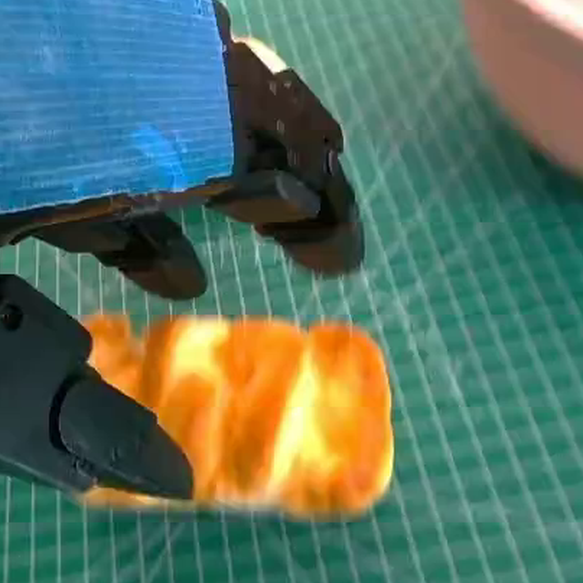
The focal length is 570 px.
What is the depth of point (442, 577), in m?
0.169
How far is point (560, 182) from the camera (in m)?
0.223
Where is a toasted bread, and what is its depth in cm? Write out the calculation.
Position in the image: (257, 420)
Edge pixels: (234, 507), (240, 317)
Apparent size = √((240 - 234)² + (507 - 317)²) = 190 px
Real size ≈ 5.5 cm
Distance from the camera = focal length · real size / apparent size = 570 · 5.5 / 190 = 16.5 cm
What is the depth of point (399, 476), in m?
0.184
